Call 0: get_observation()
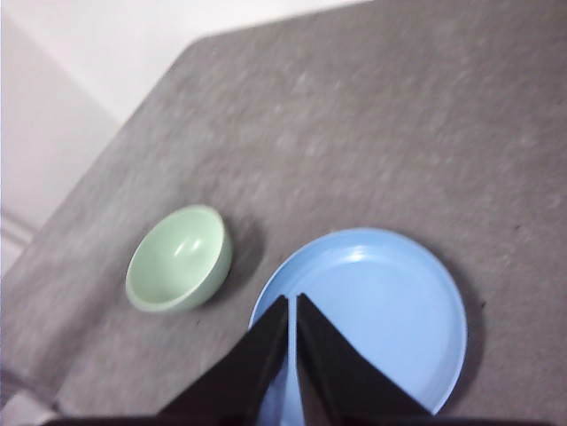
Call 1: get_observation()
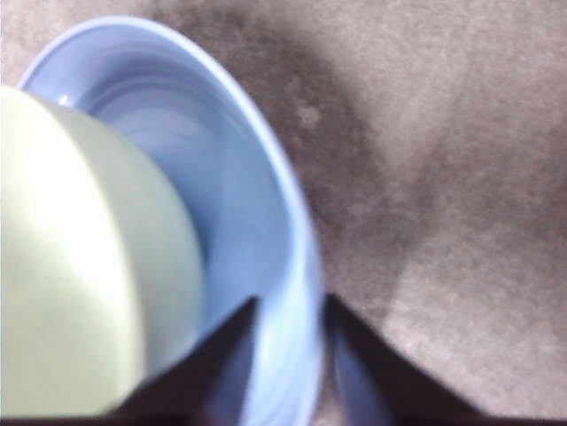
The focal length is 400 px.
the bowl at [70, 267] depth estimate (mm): 180
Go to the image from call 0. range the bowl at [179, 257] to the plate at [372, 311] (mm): 278
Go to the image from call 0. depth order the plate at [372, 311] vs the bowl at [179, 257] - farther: bowl
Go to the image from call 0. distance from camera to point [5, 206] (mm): 1226
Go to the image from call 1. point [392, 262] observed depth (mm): 137
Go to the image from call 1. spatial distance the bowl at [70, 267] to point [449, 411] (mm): 169
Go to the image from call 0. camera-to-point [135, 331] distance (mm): 496
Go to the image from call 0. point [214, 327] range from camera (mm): 446
